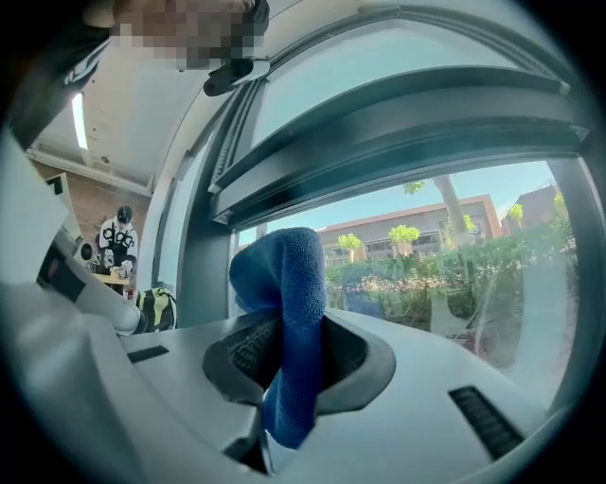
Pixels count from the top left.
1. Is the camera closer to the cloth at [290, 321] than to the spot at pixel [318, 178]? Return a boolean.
True
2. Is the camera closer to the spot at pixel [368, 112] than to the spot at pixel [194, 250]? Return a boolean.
True
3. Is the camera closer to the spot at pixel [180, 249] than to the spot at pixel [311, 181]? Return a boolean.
False
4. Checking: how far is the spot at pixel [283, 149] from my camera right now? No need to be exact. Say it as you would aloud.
Eight inches
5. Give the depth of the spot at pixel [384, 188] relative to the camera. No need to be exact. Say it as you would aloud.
Eight inches
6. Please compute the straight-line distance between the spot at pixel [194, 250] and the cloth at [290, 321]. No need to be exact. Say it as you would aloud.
Thirteen inches
